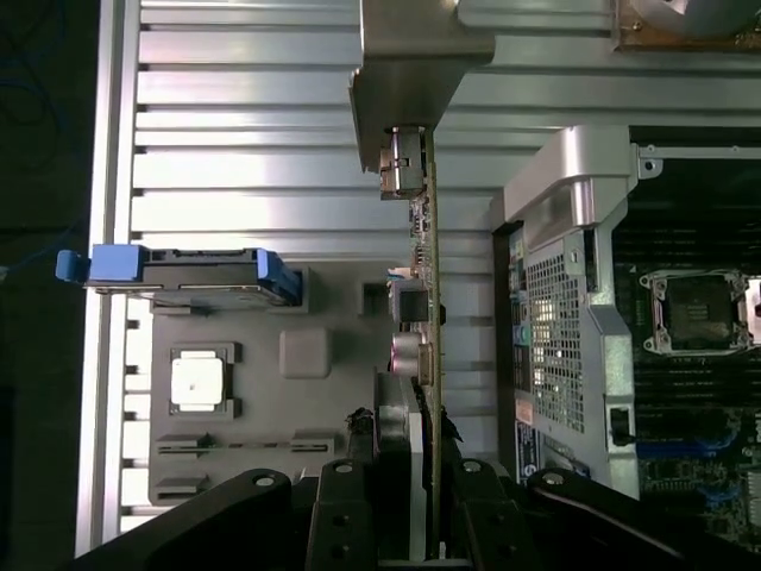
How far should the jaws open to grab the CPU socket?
About 0.082 metres
